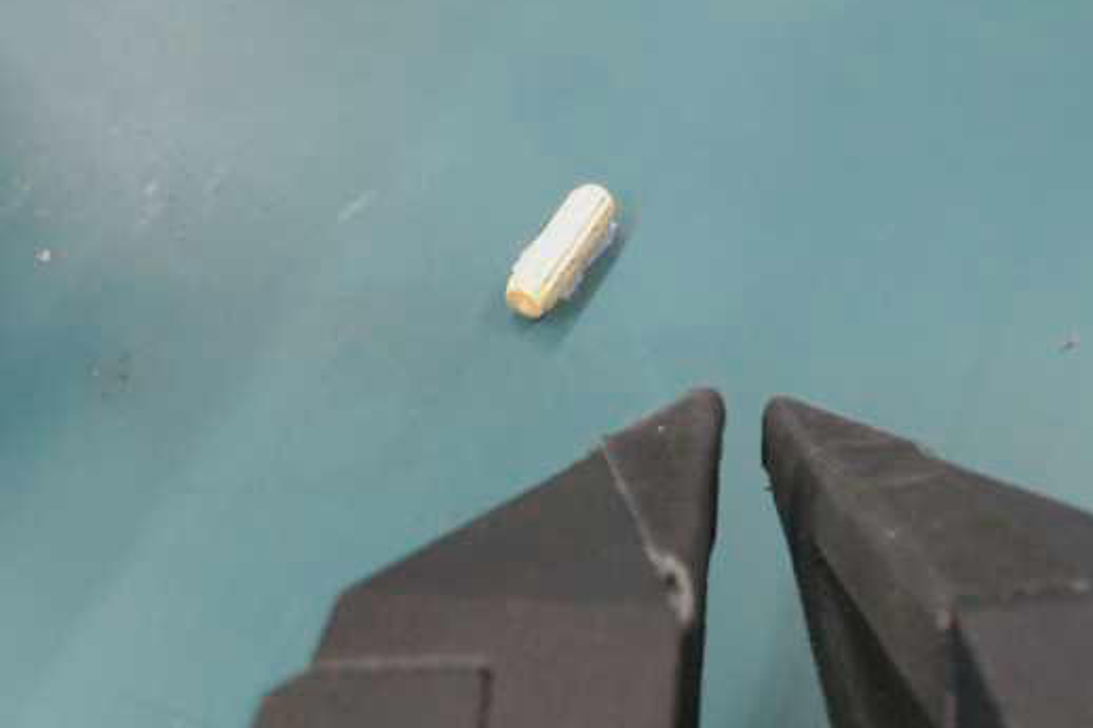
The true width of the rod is 0.4 inches.
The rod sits 8.6 inches from the camera.
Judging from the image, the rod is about 1.0 inches long.
